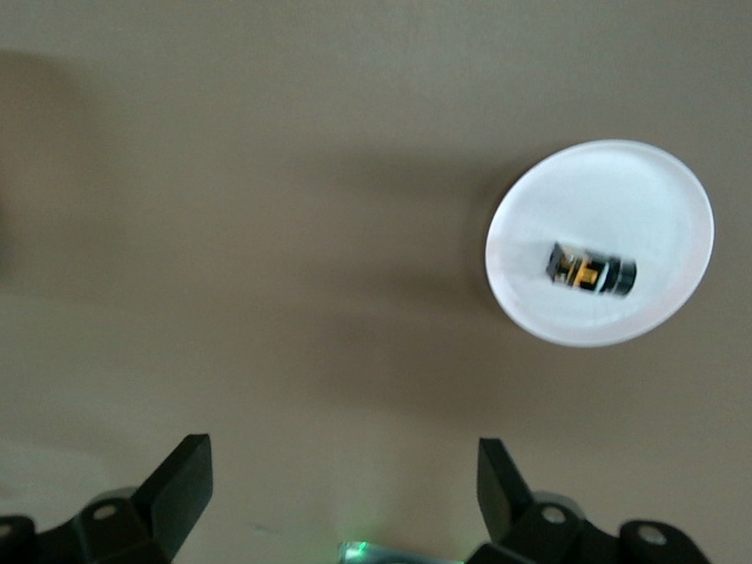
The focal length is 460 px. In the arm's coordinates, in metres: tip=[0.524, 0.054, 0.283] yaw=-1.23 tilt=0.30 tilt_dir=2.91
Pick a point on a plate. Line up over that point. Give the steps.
Plate: at (615, 196)
Where the gripper would land: (413, 238)
Offset right in the picture ≈ 0.171 m
Offset up in the picture ≈ 0.043 m
Picture right, in the arm's axes = (cos(yaw), sin(yaw)) = (cos(-1.23), sin(-1.23)) = (0.334, -0.942)
Picture up, in the arm's axes = (-sin(yaw), cos(yaw)) = (0.942, 0.334)
Move = offset right · picture right + offset up · picture up = 0.171 · (0.334, -0.942) + 0.043 · (0.942, 0.334) = (0.098, -0.147) m
New position = tip + move = (0.524, 0.054) + (0.098, -0.147) = (0.622, -0.093) m
Distance to move = √(0.098² + (-0.147)²) = 0.177 m
Lined up already (within 0.02 m)? 0.177 ≥ 0.02, so no
